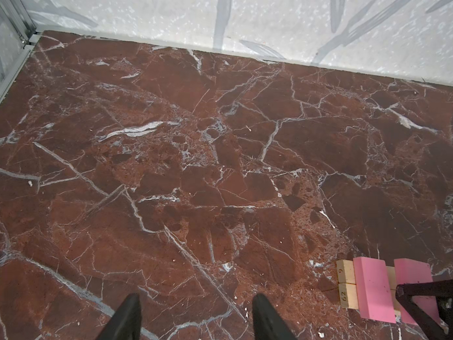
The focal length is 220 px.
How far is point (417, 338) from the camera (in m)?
0.252
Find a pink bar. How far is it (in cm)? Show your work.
Pixel: (371, 272)
Edges: (357, 292), (389, 288)
Size in pixels = sqrt((389 - 357)^2 + (292 - 288)^2) = 32 px
Physical size: about 3.4 cm
Distance = focal length * physical size / size in pixels = 220 * 3.4 / 32 = 23.4 cm
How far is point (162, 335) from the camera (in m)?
0.239
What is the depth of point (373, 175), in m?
0.334
